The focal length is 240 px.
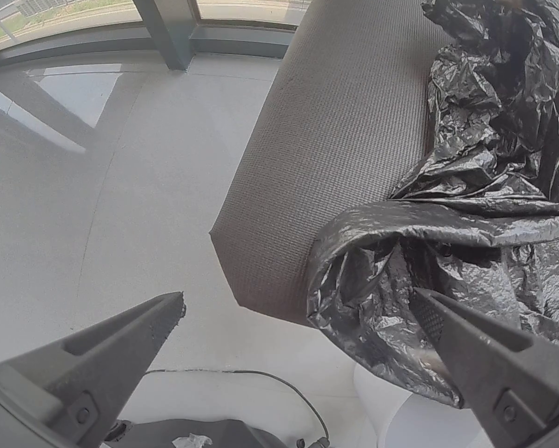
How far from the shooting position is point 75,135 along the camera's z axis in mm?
590

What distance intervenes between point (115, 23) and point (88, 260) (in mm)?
805

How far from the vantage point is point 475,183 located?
3.82 inches

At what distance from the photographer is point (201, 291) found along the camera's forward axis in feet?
1.80

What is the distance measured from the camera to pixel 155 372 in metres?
0.53

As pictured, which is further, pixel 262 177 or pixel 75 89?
pixel 75 89

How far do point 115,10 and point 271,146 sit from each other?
0.95 m

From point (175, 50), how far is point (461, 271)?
0.76 meters

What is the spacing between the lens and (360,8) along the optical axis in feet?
0.47

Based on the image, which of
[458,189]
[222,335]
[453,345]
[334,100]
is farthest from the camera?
[222,335]

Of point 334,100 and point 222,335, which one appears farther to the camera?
point 222,335

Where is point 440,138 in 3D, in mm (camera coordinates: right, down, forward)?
(88, -43, 109)

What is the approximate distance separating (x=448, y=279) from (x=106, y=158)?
778mm

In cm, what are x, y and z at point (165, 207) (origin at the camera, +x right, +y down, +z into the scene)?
(-28.3, -3.5, 57.0)

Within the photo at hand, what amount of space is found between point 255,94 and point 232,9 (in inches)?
11.25

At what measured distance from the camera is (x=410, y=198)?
10.9 cm

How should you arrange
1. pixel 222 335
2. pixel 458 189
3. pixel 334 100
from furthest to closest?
pixel 222 335 → pixel 334 100 → pixel 458 189

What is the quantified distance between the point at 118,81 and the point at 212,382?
0.91 m

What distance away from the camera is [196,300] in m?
0.55

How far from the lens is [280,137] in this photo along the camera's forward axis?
13.2 centimetres

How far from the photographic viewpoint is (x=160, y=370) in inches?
20.73

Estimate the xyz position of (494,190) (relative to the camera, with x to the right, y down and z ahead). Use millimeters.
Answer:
(106, -12, 93)
